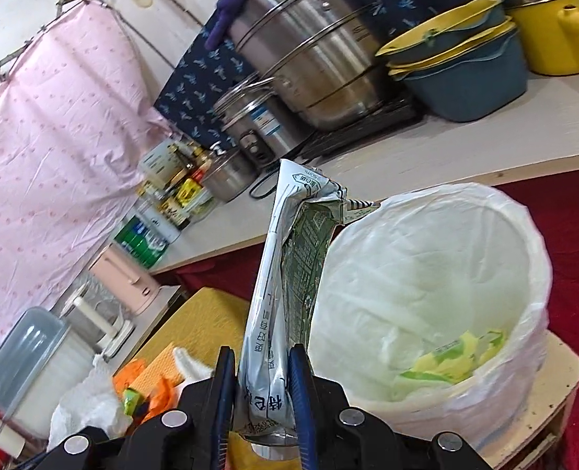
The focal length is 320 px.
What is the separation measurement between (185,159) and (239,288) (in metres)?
0.617

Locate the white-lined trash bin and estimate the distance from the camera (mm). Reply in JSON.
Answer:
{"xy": [431, 292], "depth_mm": 403}

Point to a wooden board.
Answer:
[542,422]

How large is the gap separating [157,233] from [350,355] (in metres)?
1.007

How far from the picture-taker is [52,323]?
0.797m

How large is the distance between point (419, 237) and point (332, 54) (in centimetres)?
35.4

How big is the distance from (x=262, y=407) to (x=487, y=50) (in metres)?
0.453

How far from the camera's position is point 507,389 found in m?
0.173

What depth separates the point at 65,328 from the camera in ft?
2.597

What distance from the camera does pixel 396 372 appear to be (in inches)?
14.26

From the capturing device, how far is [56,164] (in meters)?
1.007

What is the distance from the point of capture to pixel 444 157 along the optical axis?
0.372 metres

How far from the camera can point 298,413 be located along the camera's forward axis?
0.267 feet

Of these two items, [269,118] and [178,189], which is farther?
[178,189]

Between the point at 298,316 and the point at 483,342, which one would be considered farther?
the point at 483,342

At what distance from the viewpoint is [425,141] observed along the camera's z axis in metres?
0.445

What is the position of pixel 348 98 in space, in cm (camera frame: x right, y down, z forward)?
(11.1, -25.3, 55.6)

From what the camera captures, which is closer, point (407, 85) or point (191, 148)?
point (407, 85)

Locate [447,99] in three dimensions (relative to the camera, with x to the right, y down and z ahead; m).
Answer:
(0.223, -0.196, 0.390)
